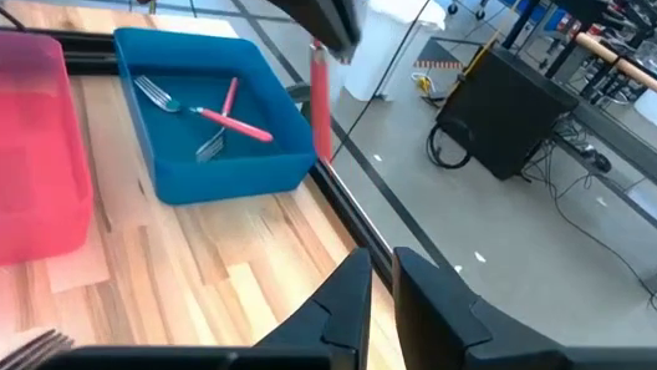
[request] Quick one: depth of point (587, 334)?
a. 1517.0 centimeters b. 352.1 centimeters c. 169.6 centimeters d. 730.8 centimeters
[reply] c.
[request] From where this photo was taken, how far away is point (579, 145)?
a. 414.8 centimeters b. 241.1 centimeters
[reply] b.
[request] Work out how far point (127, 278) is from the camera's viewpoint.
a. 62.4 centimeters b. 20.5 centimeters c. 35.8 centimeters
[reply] c.
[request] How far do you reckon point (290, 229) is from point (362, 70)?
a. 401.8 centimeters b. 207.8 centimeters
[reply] b.
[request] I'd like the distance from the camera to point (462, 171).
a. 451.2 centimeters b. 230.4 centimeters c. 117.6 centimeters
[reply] b.
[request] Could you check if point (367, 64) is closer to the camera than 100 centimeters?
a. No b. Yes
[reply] a.
